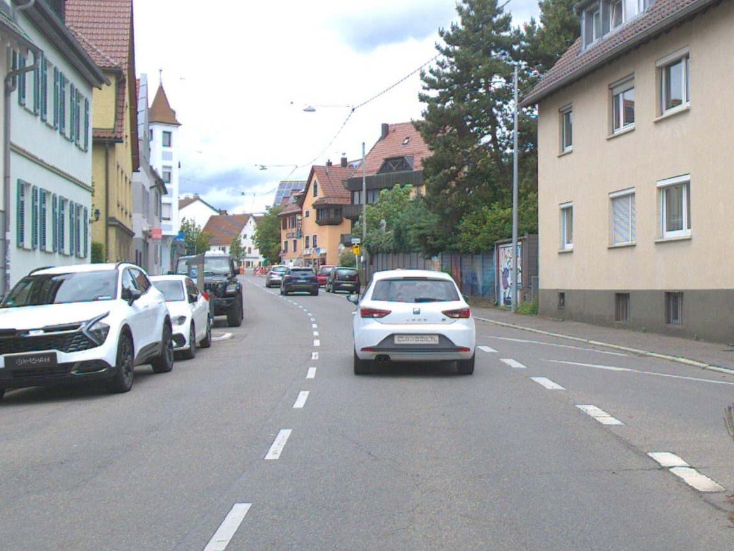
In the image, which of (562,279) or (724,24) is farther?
(562,279)

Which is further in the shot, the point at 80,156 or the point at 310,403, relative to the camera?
the point at 80,156

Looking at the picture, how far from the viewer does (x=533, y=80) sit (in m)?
39.7

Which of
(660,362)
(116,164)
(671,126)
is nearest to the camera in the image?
(660,362)

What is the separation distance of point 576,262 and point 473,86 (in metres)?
12.5

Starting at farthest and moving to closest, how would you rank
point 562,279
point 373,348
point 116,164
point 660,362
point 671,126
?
point 116,164, point 562,279, point 671,126, point 660,362, point 373,348

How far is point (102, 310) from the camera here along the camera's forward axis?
1320 centimetres

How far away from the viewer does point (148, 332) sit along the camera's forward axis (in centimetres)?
1468

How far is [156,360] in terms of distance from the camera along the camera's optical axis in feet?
51.0

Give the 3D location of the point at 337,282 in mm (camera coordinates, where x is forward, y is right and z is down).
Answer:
(57964, -1613, 377)

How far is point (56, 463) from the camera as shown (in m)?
8.59

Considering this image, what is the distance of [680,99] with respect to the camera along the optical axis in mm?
25410

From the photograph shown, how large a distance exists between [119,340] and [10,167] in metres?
10.2

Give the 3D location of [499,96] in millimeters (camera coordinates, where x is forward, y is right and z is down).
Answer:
(39431, 5128, -6612)

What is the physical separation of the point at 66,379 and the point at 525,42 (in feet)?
101

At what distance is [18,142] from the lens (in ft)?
74.8

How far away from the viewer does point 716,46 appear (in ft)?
70.9

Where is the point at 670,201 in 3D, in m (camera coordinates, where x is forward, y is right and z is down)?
(24.53, 7.42, -1.72)

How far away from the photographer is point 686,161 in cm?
2306

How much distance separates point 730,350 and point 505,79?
21956mm

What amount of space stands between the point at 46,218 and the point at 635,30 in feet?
49.5

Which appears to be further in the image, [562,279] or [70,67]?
[562,279]

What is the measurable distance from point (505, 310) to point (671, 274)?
1305 cm
